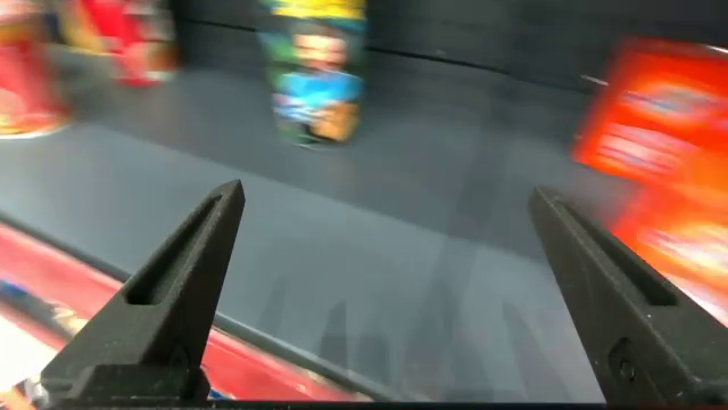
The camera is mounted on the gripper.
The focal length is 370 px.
Question: Looking at this photo, what's the depth of pixel 374,302 (mm)? No need to be exact.
Answer: 242

Question: Which of the two, pixel 650,117 or pixel 61,117, is further from the camera?
Answer: pixel 61,117

Question: Estimate how far from the lens pixel 578,251 is. Report lengths in mm. No need to be exact.
Answer: 95

Question: Along the viewing direction, how far away is pixel 490,246 (mm)? No need to be exact.
Answer: 276

Question: Find the depth of pixel 223,157. Report lengths in mm. No need to be exact.
Answer: 352

Question: what is distance of pixel 272,252 to the camera
Report lengths in mm. No need to be exact.
Answer: 271

